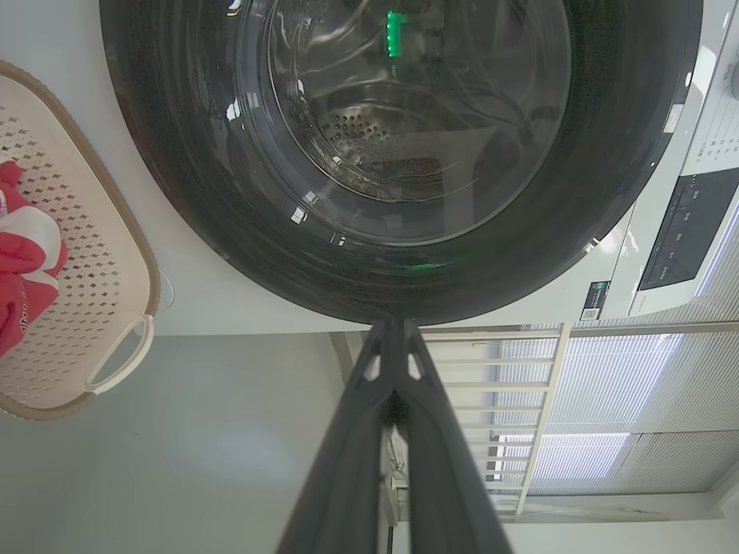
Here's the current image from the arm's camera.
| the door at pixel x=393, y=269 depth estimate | 41 cm |
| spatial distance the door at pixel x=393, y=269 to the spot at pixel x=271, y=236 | 13 cm |
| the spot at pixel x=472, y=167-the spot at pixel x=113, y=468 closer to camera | the spot at pixel x=472, y=167 |
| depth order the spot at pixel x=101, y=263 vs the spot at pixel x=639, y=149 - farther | the spot at pixel x=101, y=263 |
